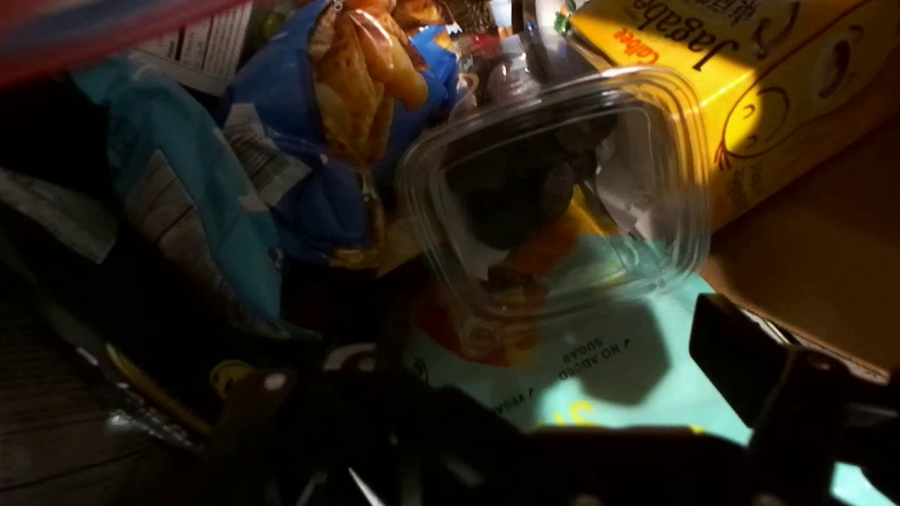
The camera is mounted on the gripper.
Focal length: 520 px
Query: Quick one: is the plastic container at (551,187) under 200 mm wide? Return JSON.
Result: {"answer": true}
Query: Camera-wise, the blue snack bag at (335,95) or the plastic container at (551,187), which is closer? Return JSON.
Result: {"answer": "blue snack bag"}
